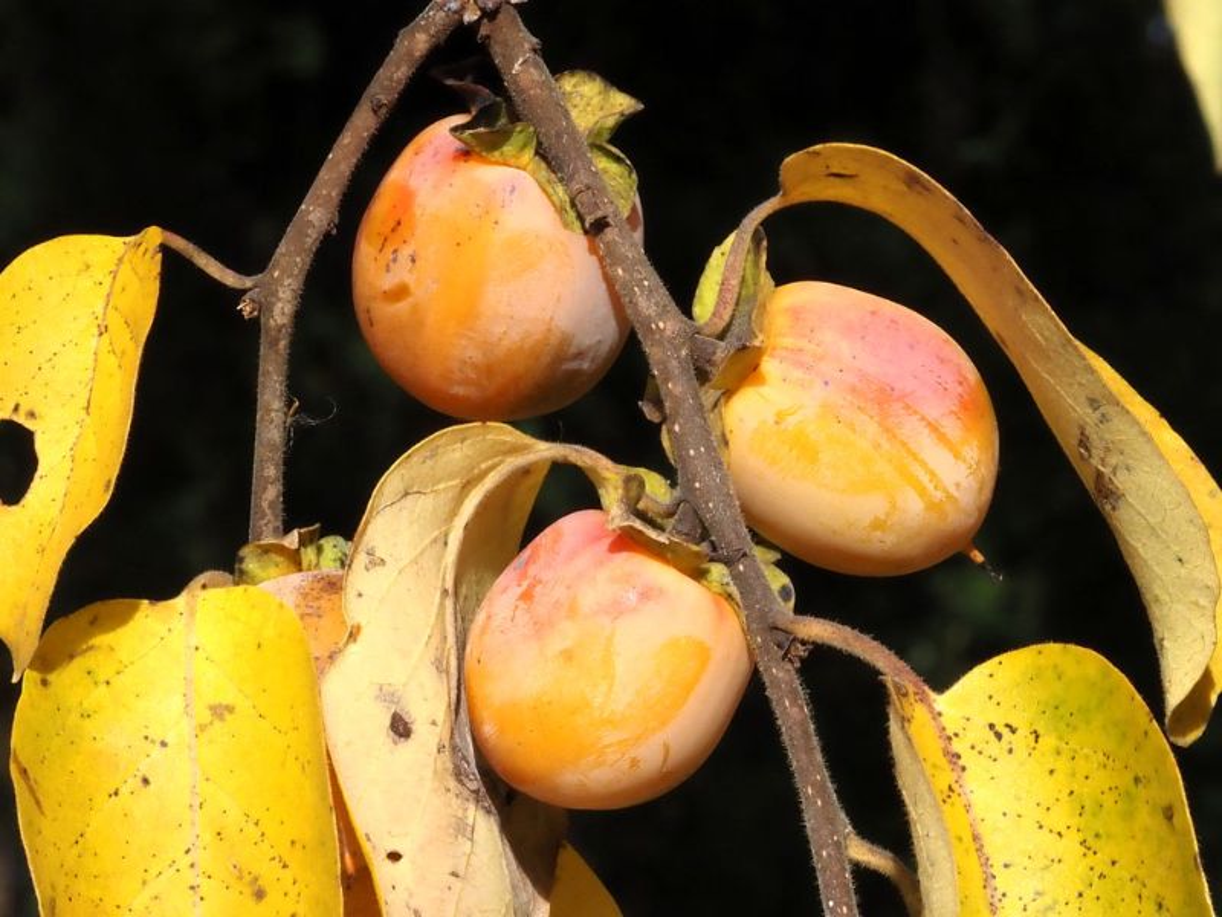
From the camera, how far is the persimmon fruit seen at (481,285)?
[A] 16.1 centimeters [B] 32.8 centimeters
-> B
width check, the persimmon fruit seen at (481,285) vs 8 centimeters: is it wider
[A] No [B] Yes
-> A
